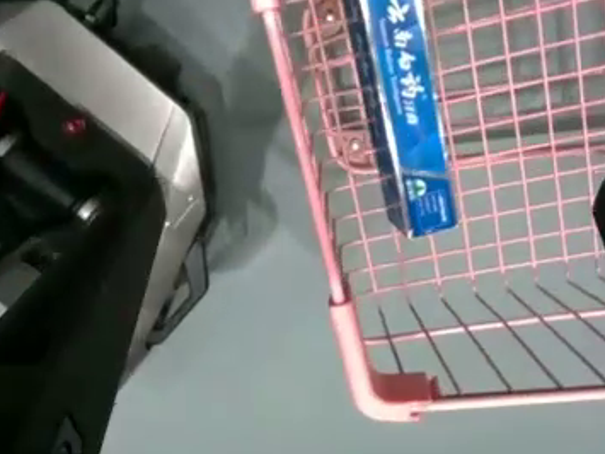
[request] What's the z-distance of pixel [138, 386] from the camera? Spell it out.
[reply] One hundred twenty-eight centimetres
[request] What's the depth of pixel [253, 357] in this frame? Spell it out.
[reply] One hundred twenty-three centimetres
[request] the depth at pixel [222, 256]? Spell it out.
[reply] One hundred fifteen centimetres
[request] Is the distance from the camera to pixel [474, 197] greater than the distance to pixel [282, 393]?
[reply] No
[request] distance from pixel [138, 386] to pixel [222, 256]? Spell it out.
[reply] Thirty-nine centimetres
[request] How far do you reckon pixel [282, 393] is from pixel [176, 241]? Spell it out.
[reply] Fifty-two centimetres
